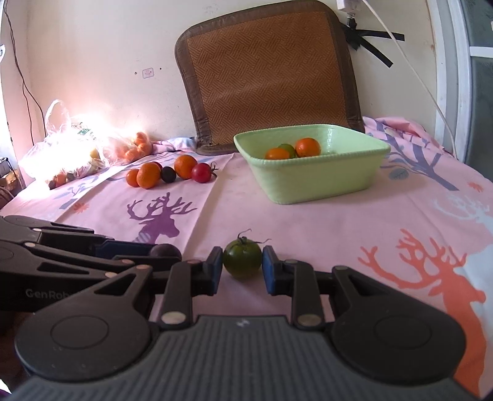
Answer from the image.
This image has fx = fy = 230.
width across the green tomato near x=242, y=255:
26 mm
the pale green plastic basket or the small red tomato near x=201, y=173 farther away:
the small red tomato
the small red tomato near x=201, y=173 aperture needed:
29 mm
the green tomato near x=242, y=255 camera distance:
136 mm
